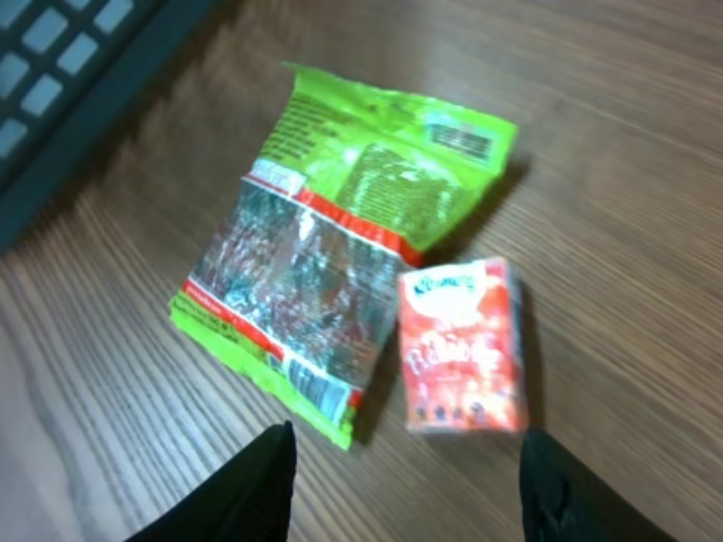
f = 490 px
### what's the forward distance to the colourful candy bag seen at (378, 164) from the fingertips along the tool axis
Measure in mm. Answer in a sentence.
The remaining forward travel before the fingers are even with the colourful candy bag seen at (378, 164) is 181 mm.

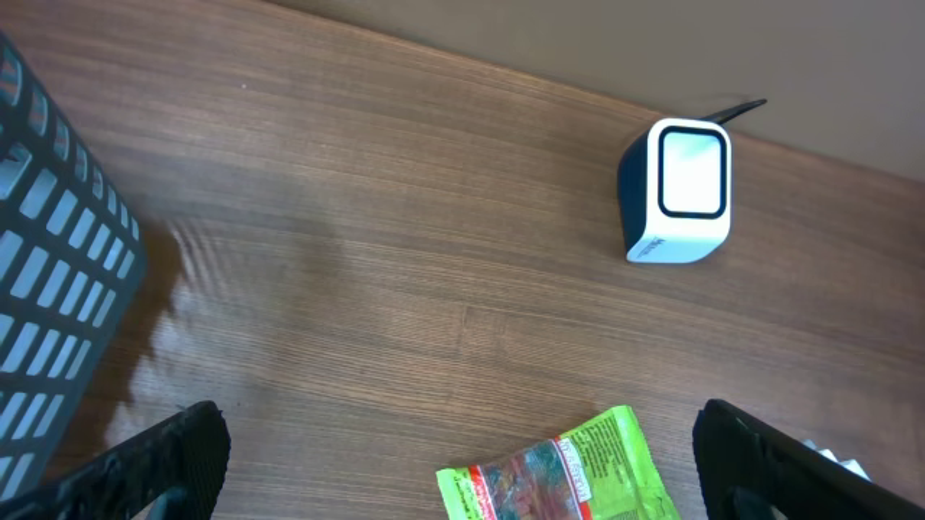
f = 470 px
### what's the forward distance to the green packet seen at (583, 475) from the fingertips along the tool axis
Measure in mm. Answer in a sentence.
The remaining forward travel before the fingers are even with the green packet seen at (583, 475) is 195 mm.

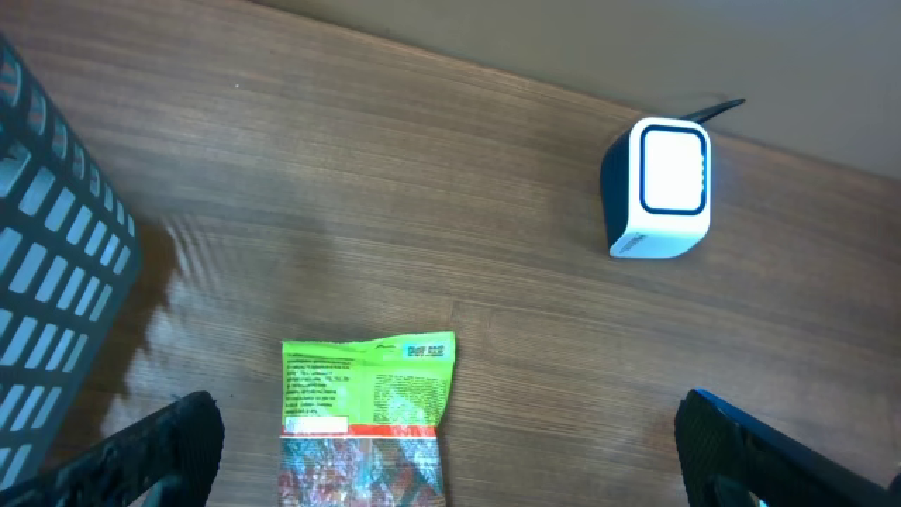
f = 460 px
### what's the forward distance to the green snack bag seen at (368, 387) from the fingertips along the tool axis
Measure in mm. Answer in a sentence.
The remaining forward travel before the fingers are even with the green snack bag seen at (368, 387) is 208 mm.

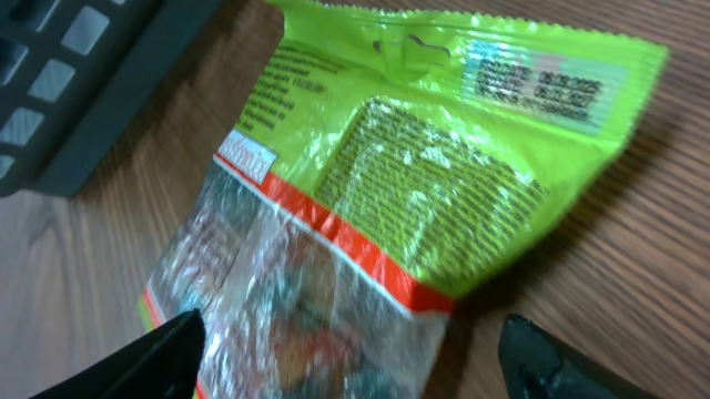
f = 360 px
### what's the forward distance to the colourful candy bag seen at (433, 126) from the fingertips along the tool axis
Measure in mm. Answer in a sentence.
The remaining forward travel before the fingers are even with the colourful candy bag seen at (433, 126) is 35 mm.

